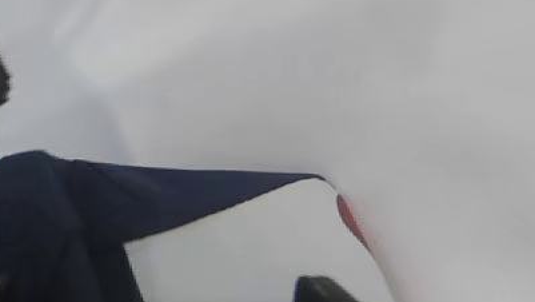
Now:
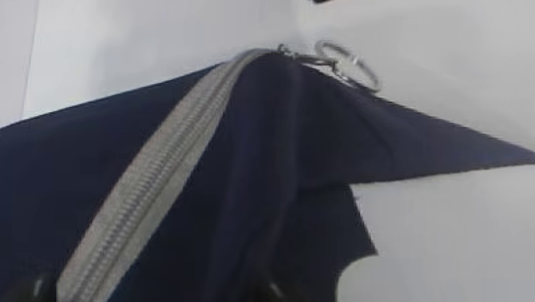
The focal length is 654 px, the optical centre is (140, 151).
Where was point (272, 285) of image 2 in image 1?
on the gripper
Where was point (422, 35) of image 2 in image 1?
[244, 56]
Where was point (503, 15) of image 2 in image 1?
[306, 26]
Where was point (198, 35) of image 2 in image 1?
[62, 85]
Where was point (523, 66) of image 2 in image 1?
[331, 72]
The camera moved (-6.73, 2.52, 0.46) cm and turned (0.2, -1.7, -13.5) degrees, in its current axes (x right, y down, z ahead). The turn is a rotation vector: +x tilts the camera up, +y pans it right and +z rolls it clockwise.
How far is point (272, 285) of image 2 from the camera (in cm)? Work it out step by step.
Same point in image 1: it moves with the camera, so can't triangulate
Depth ≈ 11.0 cm
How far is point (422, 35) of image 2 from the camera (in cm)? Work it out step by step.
Same point in image 1: (244, 56)
Lens distortion: small
Without the rotation = (244, 56) rotated by (-0.2, 1.7, 13.5) degrees = (283, 87)
Parallax in x = 283 - 422 = -139 px
Pixels from centre = 283 - 140 = 143 px
Depth = (focal length · move right - pixels from centre · move ahead) / parallax = (654 · (-6.73) - 143 · 0.46) / (-139) = (-4401.42 - 65.78) / (-139) = -4467.2 / (-139) = 32.1 cm
